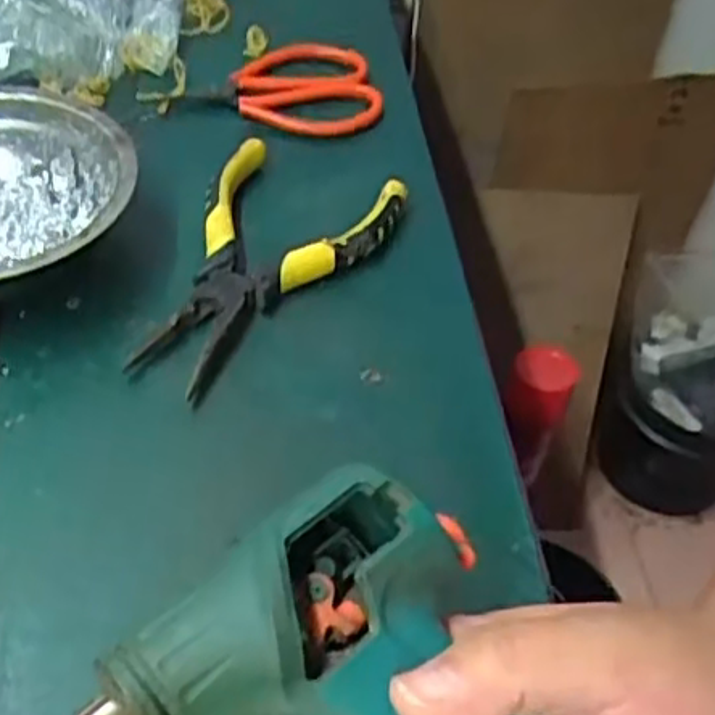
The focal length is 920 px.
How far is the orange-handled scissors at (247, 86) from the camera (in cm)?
46.2
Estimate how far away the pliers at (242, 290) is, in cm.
38.8
